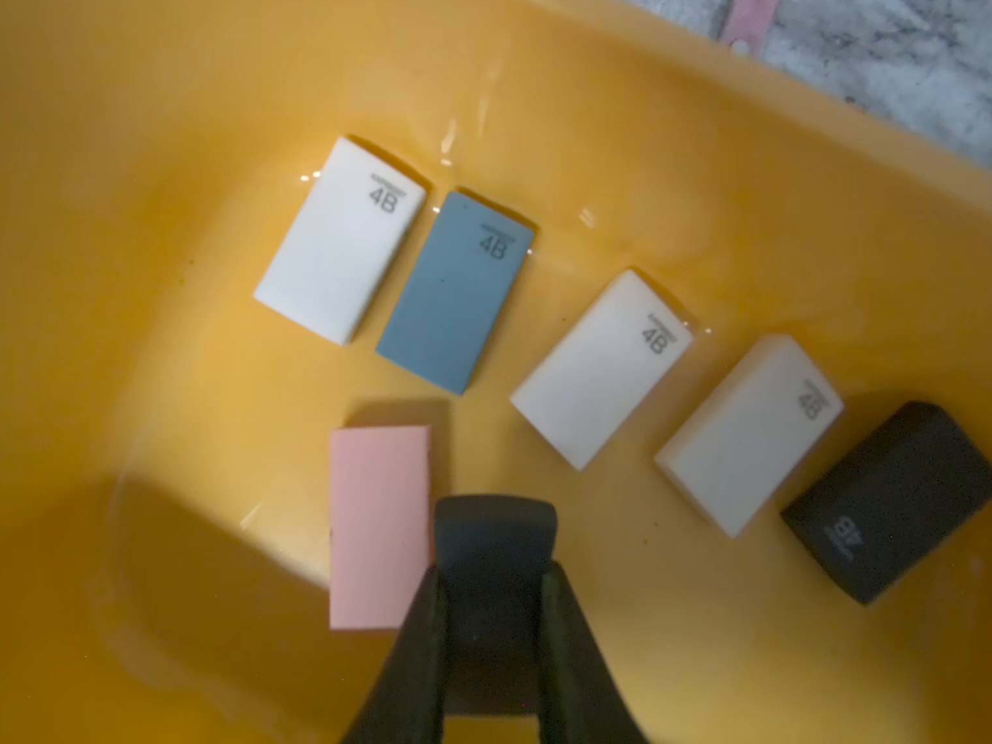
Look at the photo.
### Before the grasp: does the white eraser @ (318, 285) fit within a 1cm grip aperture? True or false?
false

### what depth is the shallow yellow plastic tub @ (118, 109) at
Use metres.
0.08m

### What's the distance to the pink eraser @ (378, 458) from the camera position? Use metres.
0.11m

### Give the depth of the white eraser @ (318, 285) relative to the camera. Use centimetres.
11cm

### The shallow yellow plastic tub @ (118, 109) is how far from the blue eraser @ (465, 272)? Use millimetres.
75mm

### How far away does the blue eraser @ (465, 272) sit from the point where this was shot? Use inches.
4in

